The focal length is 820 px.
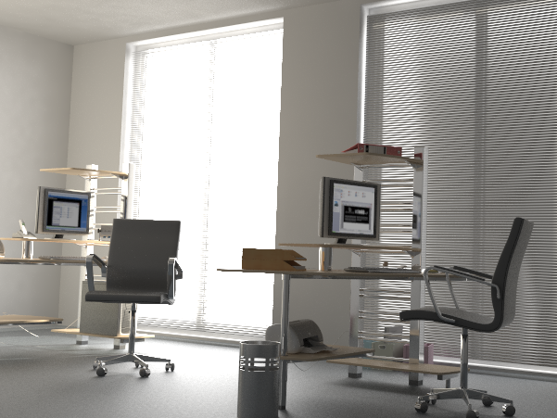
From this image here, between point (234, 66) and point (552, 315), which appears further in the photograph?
point (234, 66)

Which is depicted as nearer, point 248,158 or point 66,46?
point 248,158

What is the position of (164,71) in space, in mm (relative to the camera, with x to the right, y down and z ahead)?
(-1125, -1364, 8266)

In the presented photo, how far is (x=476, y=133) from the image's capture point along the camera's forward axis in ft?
20.2

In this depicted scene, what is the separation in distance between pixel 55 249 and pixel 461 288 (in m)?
4.54

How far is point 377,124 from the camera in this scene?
669 centimetres

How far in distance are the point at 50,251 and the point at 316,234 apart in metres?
3.25

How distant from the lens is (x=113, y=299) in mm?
5406

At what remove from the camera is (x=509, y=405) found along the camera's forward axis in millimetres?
4298

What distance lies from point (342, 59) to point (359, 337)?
2.48m

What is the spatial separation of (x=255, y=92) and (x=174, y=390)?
11.5ft

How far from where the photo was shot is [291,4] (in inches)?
280

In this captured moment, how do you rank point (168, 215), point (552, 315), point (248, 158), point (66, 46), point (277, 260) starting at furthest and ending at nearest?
1. point (66, 46)
2. point (168, 215)
3. point (248, 158)
4. point (552, 315)
5. point (277, 260)

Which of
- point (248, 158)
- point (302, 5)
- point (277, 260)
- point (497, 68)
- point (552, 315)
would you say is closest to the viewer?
point (277, 260)

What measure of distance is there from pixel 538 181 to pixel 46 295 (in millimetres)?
5242

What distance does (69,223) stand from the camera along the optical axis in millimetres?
6910

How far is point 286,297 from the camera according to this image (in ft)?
14.5

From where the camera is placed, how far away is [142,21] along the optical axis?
790 centimetres

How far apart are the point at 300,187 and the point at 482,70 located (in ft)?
6.04

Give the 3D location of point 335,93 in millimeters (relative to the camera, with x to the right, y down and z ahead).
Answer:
(477, -975, 6888)

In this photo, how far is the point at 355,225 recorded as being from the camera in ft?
17.1

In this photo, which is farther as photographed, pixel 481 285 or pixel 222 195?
pixel 222 195

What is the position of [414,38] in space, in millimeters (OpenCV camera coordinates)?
(1097, -1375, 6537)
